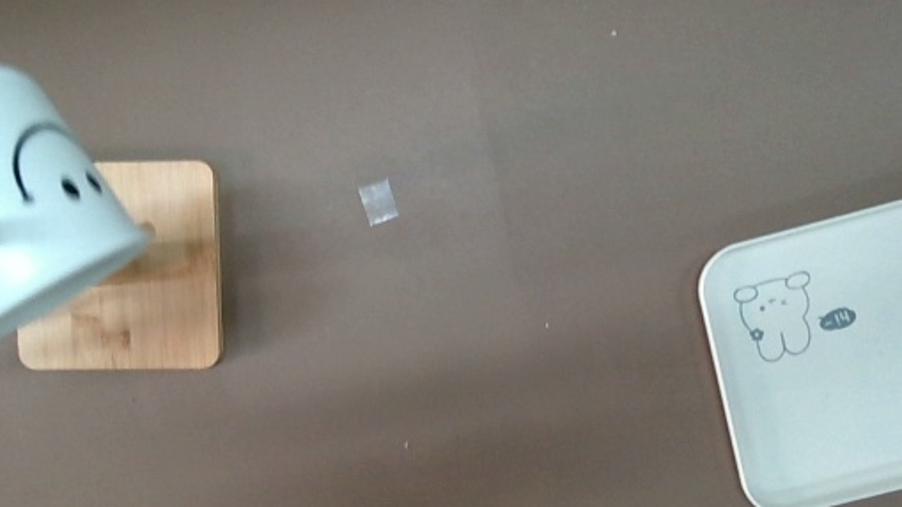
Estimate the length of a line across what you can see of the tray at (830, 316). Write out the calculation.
Physical size ≈ 21.9 cm
Opposite edges: (822, 221), (886, 492)
Apparent size = √((886 - 822)² + (492 - 221)²) = 278 px
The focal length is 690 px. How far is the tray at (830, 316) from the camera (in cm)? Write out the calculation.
Distance from the camera = focal length · physical size / apparent size = 690 · 21.9 / 278 = 54.4 cm
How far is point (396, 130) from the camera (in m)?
0.522
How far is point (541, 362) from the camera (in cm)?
53.5
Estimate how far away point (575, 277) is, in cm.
52.8
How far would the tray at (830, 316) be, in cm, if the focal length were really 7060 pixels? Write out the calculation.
Distance from the camera = focal length · physical size / apparent size = 7060 · 21.9 / 278 = 556.2 cm
